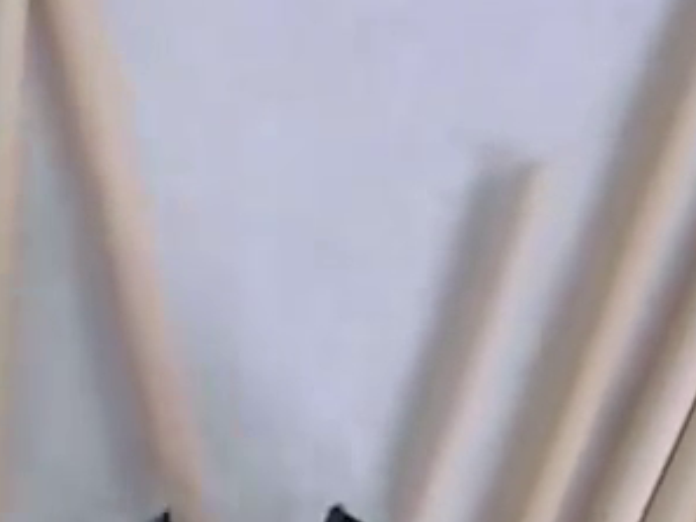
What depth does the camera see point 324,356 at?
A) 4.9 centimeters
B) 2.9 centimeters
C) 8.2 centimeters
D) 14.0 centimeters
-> D
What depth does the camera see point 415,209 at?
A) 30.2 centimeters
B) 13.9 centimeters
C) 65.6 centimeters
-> B
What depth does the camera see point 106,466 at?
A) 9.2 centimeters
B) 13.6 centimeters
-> B
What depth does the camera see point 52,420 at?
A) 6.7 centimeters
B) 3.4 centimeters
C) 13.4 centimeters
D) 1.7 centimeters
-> C
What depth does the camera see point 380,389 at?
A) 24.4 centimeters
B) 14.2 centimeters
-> B
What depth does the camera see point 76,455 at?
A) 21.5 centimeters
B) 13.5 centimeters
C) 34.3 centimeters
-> B
